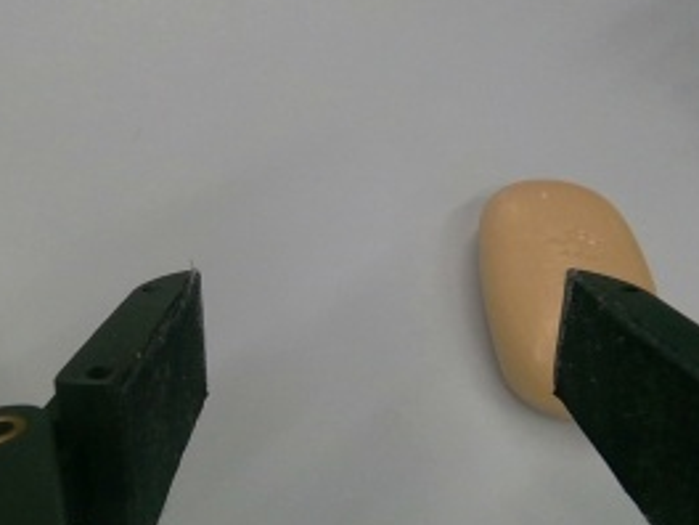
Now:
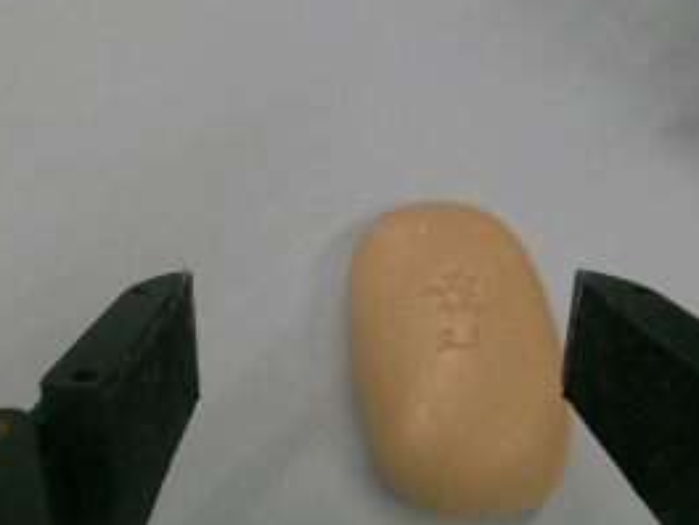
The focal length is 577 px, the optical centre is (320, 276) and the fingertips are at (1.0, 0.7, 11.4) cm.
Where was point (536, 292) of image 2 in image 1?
[638, 257]
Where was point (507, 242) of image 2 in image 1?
[612, 217]
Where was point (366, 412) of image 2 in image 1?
[497, 342]
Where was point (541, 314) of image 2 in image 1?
[643, 273]
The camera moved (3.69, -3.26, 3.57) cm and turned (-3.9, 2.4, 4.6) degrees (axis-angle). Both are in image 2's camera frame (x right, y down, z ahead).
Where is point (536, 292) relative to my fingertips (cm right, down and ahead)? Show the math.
In image 1: (638, 257)
Lens distortion: small
With the camera's turn undone = (638, 257) rotated by (3.9, -2.4, -4.6) degrees = (605, 194)
Disparity in y = 194 - 292 = -98 px
Pixels from centre = 194 - 276 = -82 px
Depth = (focal length * move down - pixels from centre * move ahead) / disparity = (577 * (-3.26) - (-82) * 3.57) / (-98) = (-1881.02 - (-292.74)) / (-98) = -1588.28 / (-98) = 16.2 cm
Right of the camera = (x - centre x) * depth / focal length = (536 - 320) * 16.2 / 577 = 6.1 cm
Down from the camera = (y - centre y) * depth / focal length = (292 - 276) * 16.2 / 577 = 0.4 cm
Offset = (right, down, depth) - fingertips = (6.1, 0.4, 16.2) - (1.0, 0.7, 11.4) = (5.1, -0.3, 4.8) cm
Would the fingertips close on that exact spot? no
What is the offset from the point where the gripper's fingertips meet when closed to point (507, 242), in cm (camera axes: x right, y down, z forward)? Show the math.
In image 1: (612, 217)
Lens distortion: small
With the camera's turn undone = (612, 217) rotated by (3.9, -2.4, -4.6) degrees = (578, 156)
Disparity in y = 156 - 242 = -86 px
Pixels from centre = 156 - 276 = -120 px
Depth = (focal length * move down - pixels from centre * move ahead) / disparity = (577 * (-3.26) - (-120) * 3.57) / (-86) = (-1881.02 - (-428.4)) / (-86) = -1452.62 / (-86) = 16.9 cm
Right of the camera = (x - centre x) * depth / focal length = (507 - 320) * 16.9 / 577 = 5.5 cm
Down from the camera = (y - centre y) * depth / focal length = (242 - 276) * 16.9 / 577 = -1.0 cm
Offset = (right, down, depth) - fingertips = (5.5, -1.0, 16.9) - (1.0, 0.7, 11.4) = (4.5, -1.7, 5.5) cm
Would the fingertips close on that exact spot? no
